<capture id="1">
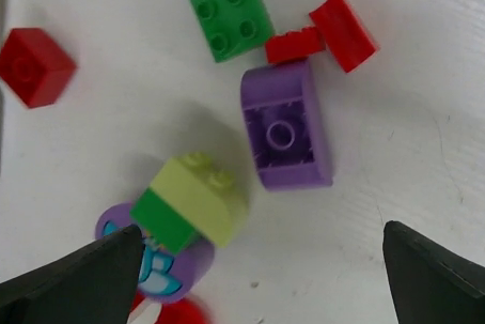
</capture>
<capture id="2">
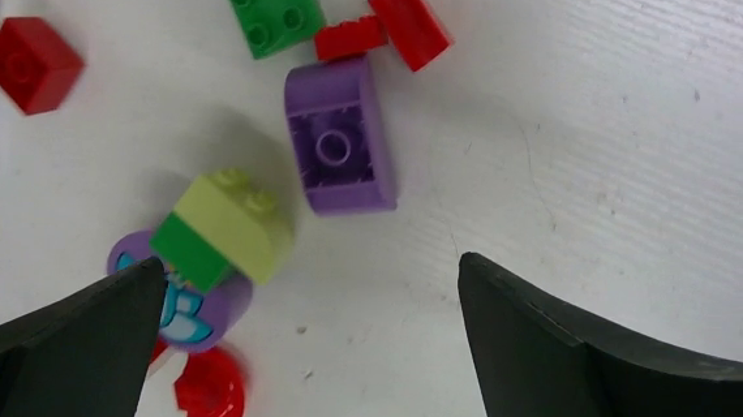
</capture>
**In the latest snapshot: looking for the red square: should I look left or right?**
left

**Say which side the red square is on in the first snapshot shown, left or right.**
left

